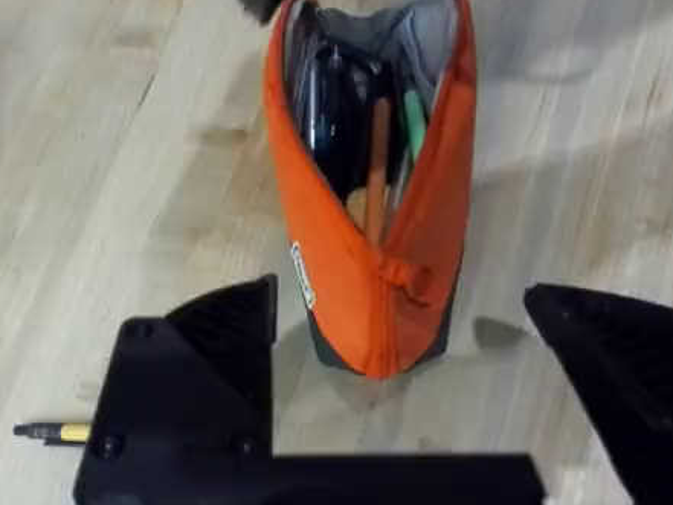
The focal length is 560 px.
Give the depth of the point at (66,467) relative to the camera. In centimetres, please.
I'd say 34.1 centimetres.
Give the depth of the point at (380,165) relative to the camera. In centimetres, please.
I'd say 33.7 centimetres.
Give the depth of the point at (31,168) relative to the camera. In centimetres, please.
I'd say 40.2 centimetres.
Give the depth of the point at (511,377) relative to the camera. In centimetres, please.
I'd say 34.1 centimetres.
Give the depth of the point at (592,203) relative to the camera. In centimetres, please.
I'd say 36.7 centimetres.
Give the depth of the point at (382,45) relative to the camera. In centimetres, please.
I'd say 37.0 centimetres.
